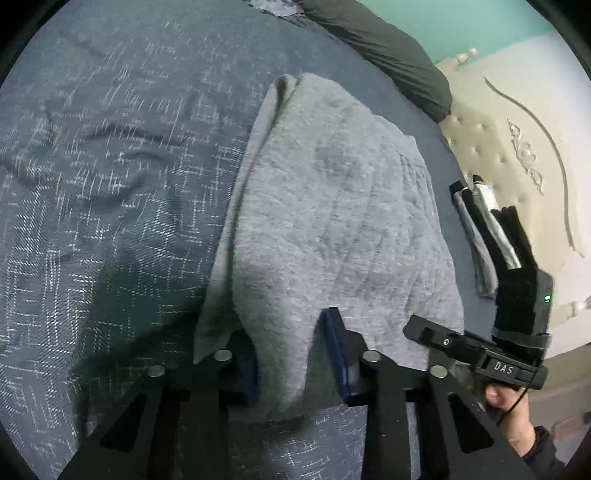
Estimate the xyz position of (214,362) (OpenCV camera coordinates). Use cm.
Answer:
(-3.0, 4.1, 7.2)

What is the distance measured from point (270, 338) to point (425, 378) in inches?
2.57

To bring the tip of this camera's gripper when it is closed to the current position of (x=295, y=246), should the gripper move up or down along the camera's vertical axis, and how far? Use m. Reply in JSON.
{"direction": "up", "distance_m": 0.037}

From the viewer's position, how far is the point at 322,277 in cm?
12.4

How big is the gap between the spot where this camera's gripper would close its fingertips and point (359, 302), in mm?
39

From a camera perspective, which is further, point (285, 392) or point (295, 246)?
point (295, 246)

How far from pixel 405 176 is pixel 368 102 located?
30.6 centimetres

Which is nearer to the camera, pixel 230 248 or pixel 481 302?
pixel 230 248

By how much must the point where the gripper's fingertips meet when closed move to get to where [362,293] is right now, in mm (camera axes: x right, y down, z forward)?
(41, -7, 6)

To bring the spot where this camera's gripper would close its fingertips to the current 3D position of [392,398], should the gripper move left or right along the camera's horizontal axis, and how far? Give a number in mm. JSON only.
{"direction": "right", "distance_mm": 29}

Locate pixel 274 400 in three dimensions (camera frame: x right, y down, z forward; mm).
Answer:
(-10, 65, 82)

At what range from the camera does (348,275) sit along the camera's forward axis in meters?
0.13

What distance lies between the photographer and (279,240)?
0.379ft

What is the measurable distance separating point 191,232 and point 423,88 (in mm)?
1100

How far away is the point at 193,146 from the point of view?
12.9 centimetres

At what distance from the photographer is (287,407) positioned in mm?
84

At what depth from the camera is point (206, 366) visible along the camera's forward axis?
6.9cm

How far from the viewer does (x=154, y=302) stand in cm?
9.5

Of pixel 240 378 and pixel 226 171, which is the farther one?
pixel 226 171

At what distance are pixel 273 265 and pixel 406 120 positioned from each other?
2.349 feet

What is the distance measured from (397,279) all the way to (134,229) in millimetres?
171

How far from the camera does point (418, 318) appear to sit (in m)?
0.16

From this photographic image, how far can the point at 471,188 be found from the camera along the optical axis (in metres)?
0.79

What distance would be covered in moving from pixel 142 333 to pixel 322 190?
0.13 metres

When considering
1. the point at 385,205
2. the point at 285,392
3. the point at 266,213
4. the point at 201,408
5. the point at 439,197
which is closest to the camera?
the point at 201,408

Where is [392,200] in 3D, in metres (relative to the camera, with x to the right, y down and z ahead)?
(0.078, -0.041, 0.170)

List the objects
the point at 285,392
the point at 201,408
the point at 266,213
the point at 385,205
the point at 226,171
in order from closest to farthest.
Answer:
the point at 201,408 → the point at 285,392 → the point at 266,213 → the point at 226,171 → the point at 385,205
